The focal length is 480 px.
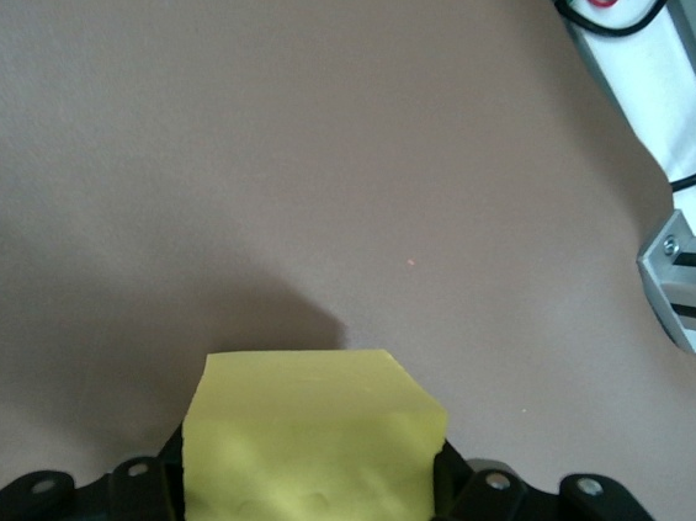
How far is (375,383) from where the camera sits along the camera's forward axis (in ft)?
0.442

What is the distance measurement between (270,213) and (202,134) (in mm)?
35

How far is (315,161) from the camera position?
0.177 m

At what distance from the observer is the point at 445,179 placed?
0.663 feet

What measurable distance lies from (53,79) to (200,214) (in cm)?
5.8

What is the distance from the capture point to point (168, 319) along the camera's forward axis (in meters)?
0.159

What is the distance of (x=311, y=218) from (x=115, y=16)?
0.090 metres

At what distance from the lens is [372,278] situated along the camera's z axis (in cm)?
19.1

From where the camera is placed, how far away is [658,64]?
0.897ft

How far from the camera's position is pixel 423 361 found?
20.4 cm

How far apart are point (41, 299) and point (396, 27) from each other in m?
0.159

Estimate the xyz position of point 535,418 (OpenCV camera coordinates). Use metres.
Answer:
(0.092, 0.078, 0.236)

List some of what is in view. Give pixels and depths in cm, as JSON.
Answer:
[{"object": "yellow block", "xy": [311, 458], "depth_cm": 11.2}]

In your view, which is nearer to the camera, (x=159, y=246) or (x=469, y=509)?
(x=469, y=509)

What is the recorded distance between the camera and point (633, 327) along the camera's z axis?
0.860 feet

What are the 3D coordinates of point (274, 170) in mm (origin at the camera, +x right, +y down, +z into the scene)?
(-27, -32, 171)

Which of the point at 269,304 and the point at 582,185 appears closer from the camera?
the point at 269,304

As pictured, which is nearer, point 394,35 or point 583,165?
point 394,35
